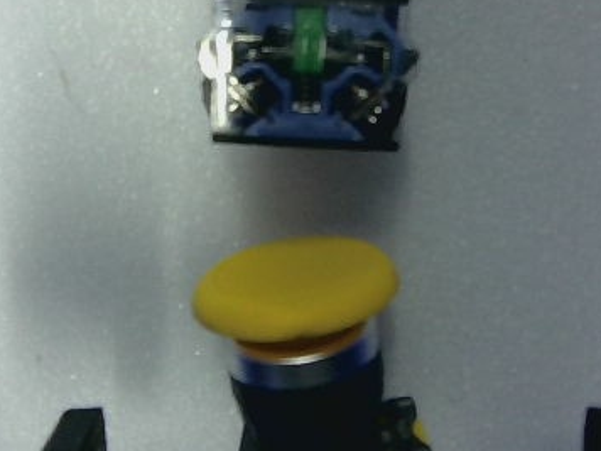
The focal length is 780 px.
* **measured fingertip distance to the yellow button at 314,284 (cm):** 3.5
